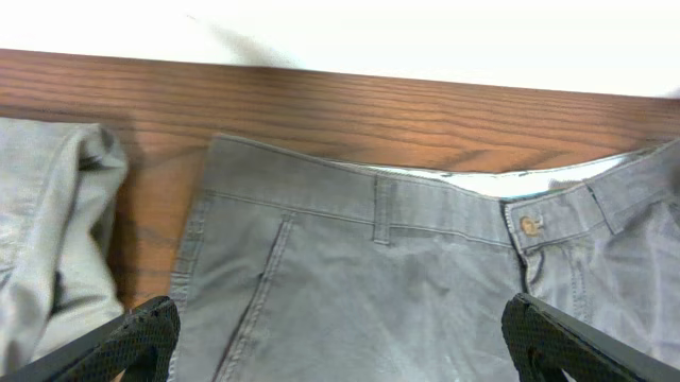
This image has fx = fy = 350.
In camera coordinates, pixel 409,360 has a depth of 22.7 centimeters.
In the comparison between pixel 530,80 and pixel 347,67, the closer to the camera is pixel 347,67.
Pixel 634,22 lies at roughly 24.9 centimeters from the camera.
As the crow flies, pixel 530,80 to pixel 409,360 is 26.0 centimeters.
